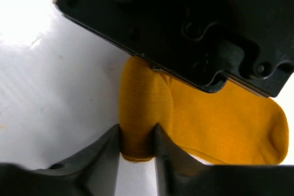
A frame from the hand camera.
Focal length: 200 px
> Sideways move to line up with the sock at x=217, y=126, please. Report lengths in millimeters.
73 right
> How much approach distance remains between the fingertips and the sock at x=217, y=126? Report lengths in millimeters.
24
